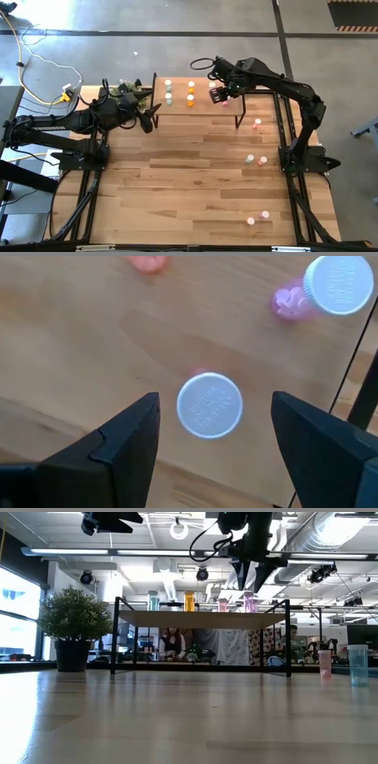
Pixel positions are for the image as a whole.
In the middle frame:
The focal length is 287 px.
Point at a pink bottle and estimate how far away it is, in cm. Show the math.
Position in the image: (336, 282)
Edge pixels: (307, 270), (342, 315)
Span in the image = √((342 − 307)² + (315 − 270)²) = 57 px
Actual span ≈ 2.3 cm
Distance from the camera = focal length × actual span ÷ span in the image = 287 × 2.3 ÷ 57 = 11.6 cm
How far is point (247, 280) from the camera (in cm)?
17.5
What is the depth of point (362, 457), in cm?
6.1
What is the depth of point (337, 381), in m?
0.177
